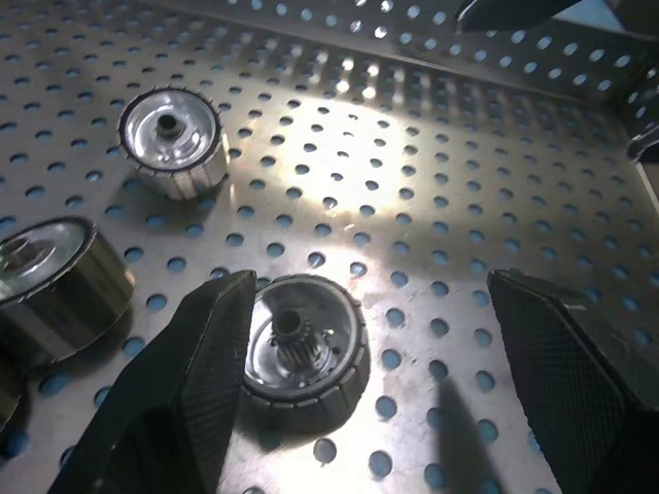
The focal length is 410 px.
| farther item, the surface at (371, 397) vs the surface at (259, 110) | The surface at (259, 110) |
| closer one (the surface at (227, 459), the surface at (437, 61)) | The surface at (227, 459) |
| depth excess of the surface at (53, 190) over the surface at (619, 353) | 0.080 meters |
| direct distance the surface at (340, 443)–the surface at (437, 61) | 0.212 meters |
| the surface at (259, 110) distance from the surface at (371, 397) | 0.137 meters |
